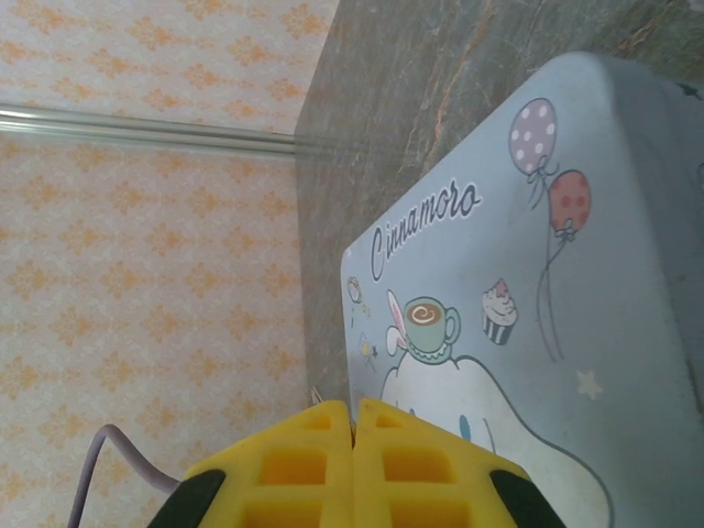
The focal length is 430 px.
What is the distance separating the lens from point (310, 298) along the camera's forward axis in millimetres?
630

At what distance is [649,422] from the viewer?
0.235 ft

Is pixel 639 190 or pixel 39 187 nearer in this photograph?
pixel 639 190

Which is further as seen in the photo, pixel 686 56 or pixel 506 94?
pixel 506 94

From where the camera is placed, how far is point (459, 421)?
0.123 m

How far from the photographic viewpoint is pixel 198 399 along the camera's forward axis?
0.673 m

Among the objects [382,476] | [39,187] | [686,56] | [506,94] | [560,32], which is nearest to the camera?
[382,476]

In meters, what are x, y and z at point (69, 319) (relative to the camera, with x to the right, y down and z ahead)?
(-0.435, 0.090, 0.647)

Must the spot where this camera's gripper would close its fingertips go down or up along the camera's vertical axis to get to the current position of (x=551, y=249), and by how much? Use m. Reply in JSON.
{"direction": "up", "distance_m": 0.038}

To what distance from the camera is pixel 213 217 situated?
2.490ft

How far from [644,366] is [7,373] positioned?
776 millimetres

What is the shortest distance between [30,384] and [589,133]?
0.763 meters

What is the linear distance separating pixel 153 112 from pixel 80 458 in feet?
1.792

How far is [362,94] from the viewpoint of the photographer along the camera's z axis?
432 millimetres

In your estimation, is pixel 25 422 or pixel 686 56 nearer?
pixel 686 56

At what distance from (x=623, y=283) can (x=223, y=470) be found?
0.074m

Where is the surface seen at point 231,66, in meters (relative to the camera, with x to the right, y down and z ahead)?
(-0.184, -0.286, 0.630)

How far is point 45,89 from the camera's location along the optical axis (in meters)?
0.647

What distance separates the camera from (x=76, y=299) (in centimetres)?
65.7

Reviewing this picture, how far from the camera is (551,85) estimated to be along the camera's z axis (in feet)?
0.295

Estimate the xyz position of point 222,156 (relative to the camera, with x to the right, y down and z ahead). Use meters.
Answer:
(-0.247, -0.192, 0.793)

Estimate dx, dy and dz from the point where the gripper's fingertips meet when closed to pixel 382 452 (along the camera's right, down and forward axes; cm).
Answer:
(0.4, -0.4, -2.4)

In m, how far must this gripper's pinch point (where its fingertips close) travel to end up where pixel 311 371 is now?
0.544

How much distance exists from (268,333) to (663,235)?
2.309 feet

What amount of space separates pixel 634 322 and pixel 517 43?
0.188 m

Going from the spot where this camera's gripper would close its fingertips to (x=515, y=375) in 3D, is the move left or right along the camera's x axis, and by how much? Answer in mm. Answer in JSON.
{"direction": "right", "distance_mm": 37}

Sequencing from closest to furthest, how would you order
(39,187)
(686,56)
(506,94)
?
(686,56) < (506,94) < (39,187)
